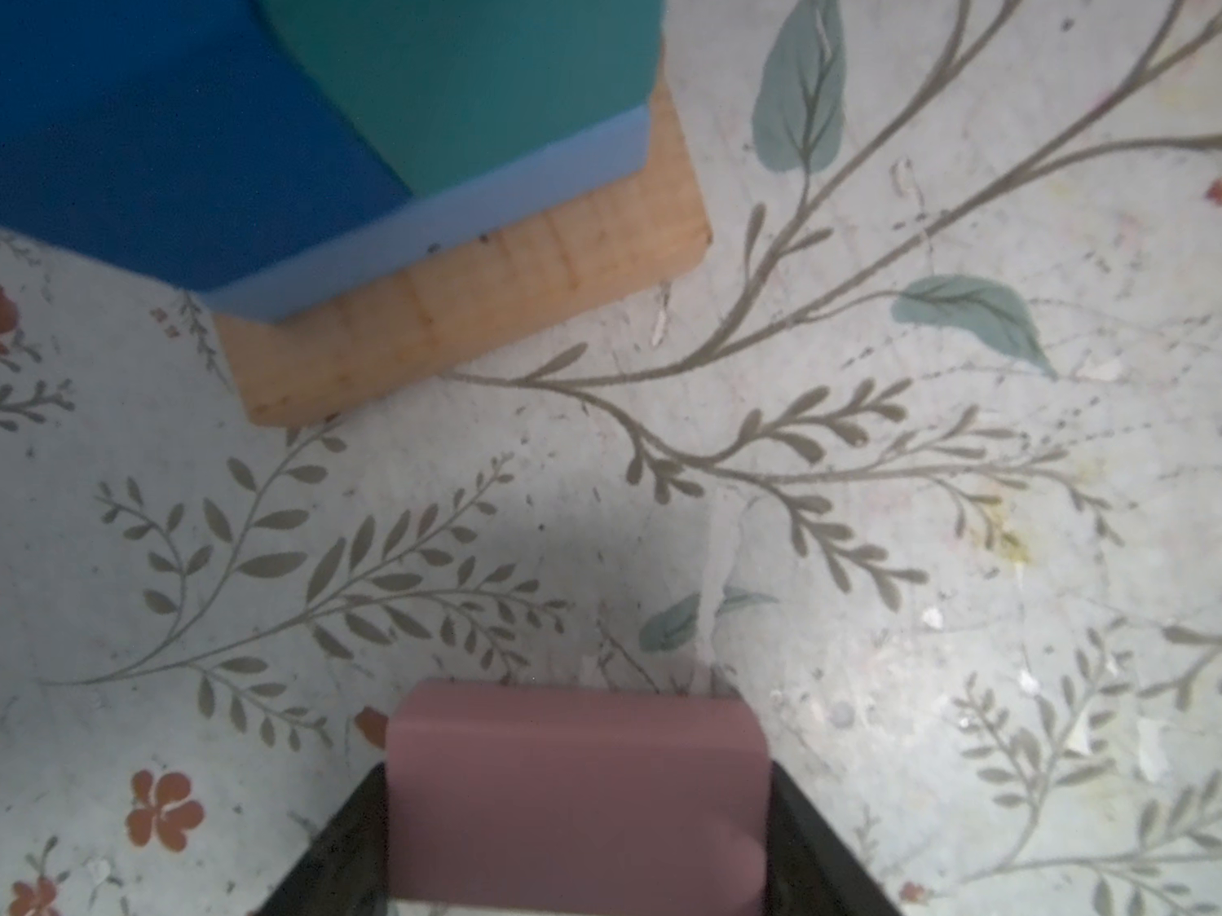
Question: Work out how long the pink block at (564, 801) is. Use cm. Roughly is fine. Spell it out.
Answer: six centimetres

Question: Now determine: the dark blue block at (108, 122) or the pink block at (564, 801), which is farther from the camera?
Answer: the pink block

